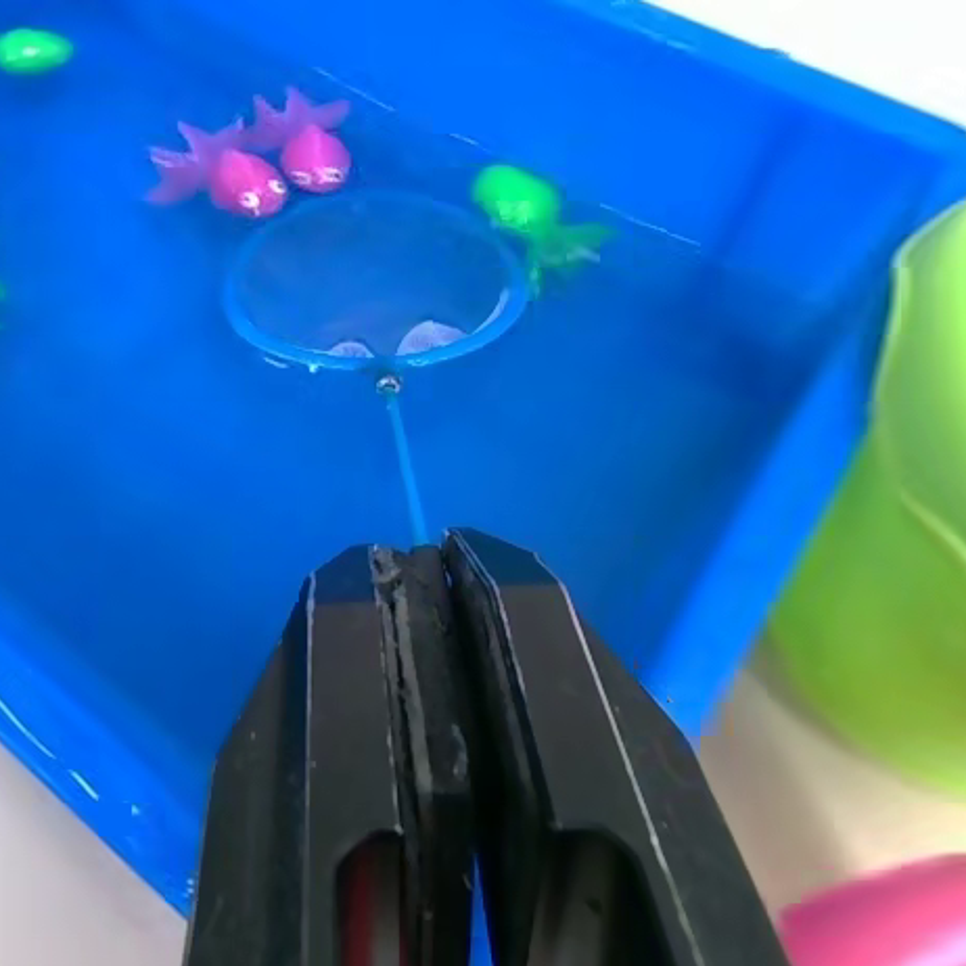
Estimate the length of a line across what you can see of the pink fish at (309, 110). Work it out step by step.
Actual span: about 2.9 cm
Edge pixels: (249, 127), (346, 101)
Apparent span = sqrt((346 - 249)^2 + (127 - 101)^2) = 100 px
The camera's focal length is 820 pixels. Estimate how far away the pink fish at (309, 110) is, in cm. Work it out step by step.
Distance from the camera = focal length * actual span / apparent span = 820 * 2.9 / 100 = 23.8 cm
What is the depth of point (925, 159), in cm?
16.2
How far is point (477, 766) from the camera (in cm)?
6.5
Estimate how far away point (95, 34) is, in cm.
24.7
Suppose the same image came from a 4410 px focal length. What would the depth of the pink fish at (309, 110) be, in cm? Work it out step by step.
Distance from the camera = focal length * actual span / apparent span = 4410 * 2.9 / 100 = 127.9 cm
